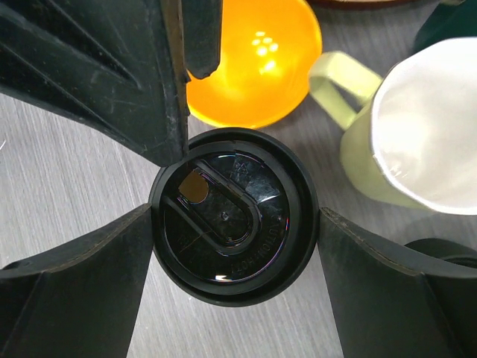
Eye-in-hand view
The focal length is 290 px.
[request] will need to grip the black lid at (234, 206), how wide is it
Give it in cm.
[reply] I'd say 7.8 centimeters.
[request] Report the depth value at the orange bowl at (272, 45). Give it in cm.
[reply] The depth is 23.2 centimeters.
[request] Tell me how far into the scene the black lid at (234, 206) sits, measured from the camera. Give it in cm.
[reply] 13.9 centimeters or so.
